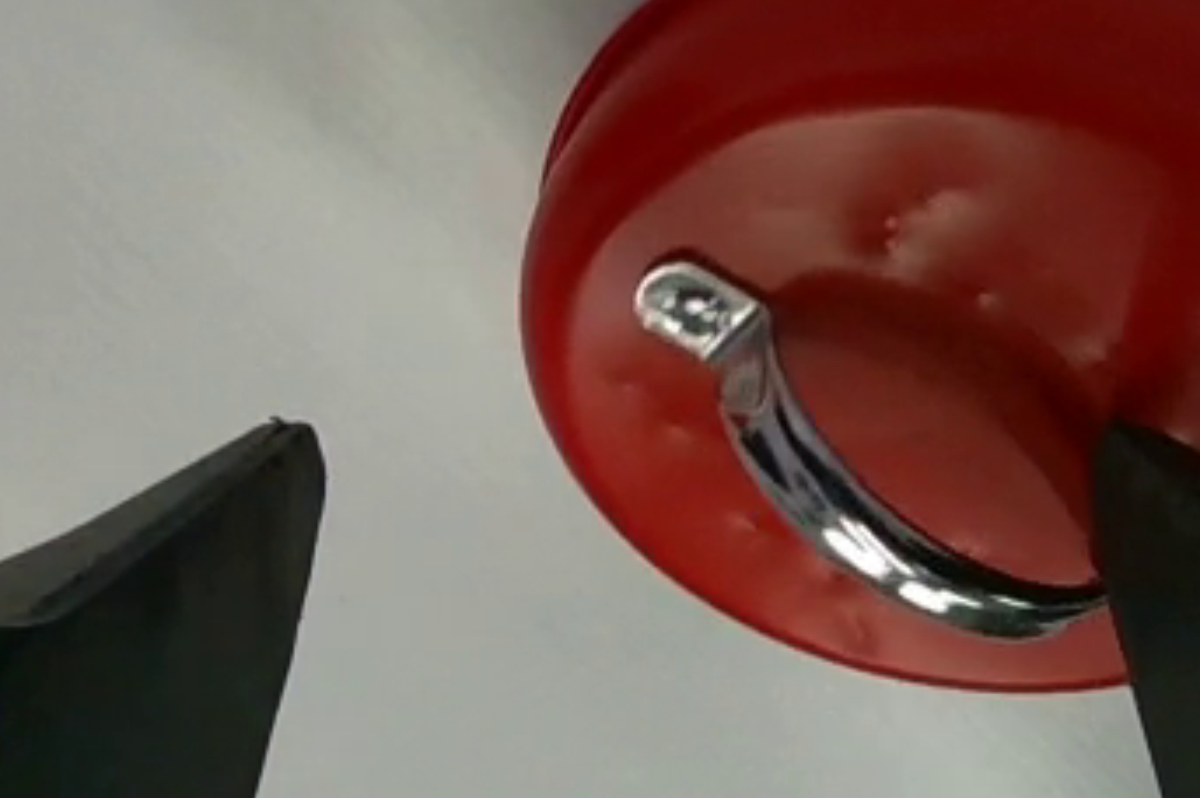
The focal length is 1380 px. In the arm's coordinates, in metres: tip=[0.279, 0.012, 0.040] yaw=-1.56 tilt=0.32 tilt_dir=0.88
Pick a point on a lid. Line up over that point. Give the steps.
Lid: pixel (1047, 173)
Spot straight below the gripper: (710, 425)
Offset right in the image ≈ 0.032 m
Offset up in the image ≈ 0.037 m
Image right, in the arm's axes = (cos(yaw), sin(yaw)) = (cos(-1.56), sin(-1.56)) = (0.011, -1.000)
Image up, in the arm's axes = (-sin(yaw), cos(yaw)) = (1.000, 0.011)
Move = offset right × image right + offset up × image up = 0.032 × (0.011, -1.000) + 0.037 × (1.000, 0.011) = (0.037, -0.032) m
Goal = tip + move = (0.279, 0.012) + (0.037, -0.032) = (0.316, -0.020) m
Length of the move = √(0.037² + (-0.032)²) = 0.049 m
Already lined up (within 0.02 m)? 0.049 ≥ 0.02, so no
